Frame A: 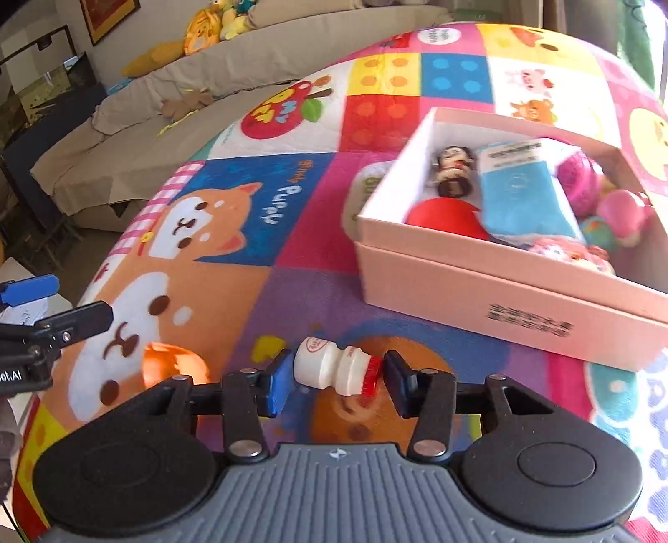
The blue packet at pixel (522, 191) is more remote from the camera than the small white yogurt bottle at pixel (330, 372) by 6.0cm.
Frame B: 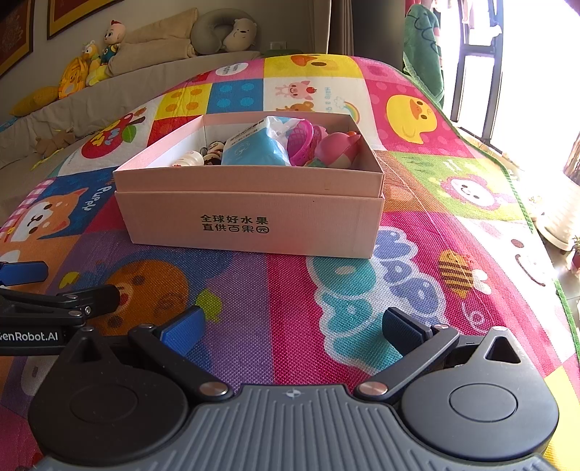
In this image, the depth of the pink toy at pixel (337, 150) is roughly 22.6cm.
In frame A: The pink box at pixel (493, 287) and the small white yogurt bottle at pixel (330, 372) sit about 8.8cm from each other.
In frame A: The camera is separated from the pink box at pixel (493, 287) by 13.9cm.
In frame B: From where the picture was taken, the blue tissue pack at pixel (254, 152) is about 23.6cm away.
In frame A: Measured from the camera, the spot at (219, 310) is 22.0cm away.
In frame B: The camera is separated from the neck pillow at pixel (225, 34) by 93.9cm.
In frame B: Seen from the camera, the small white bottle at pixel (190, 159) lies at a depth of 24.7cm.
